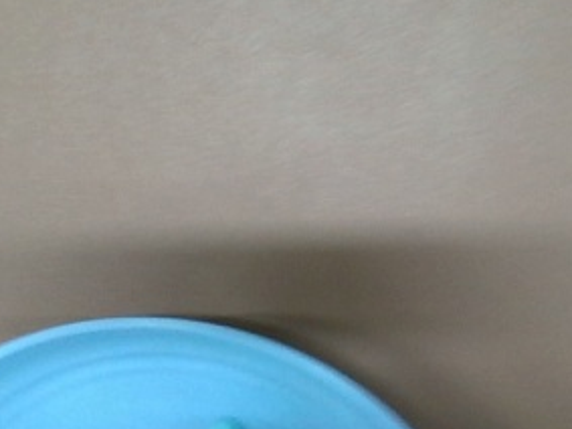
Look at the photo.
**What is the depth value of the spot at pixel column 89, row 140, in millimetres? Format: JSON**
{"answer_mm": 233}

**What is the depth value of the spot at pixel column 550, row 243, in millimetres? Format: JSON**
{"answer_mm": 228}

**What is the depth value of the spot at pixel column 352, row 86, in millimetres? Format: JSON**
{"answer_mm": 229}

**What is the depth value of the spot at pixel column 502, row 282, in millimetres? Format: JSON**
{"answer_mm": 229}

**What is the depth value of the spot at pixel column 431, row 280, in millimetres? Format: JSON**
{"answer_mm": 230}

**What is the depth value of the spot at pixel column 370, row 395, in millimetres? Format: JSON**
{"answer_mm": 210}

